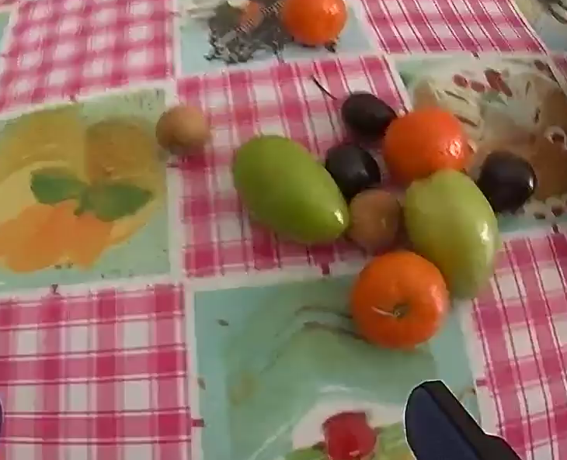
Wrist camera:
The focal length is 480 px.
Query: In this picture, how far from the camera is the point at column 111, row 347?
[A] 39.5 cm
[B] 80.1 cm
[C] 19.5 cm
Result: C
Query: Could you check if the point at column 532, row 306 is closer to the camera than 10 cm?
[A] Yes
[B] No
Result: B
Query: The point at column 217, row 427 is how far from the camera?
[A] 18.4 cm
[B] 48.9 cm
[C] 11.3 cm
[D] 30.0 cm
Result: A
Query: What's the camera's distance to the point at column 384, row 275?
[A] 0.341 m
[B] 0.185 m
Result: B
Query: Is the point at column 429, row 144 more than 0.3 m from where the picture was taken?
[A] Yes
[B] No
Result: B
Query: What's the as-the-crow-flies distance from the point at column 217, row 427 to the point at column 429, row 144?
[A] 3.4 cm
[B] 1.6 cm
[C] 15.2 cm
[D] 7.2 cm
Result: C
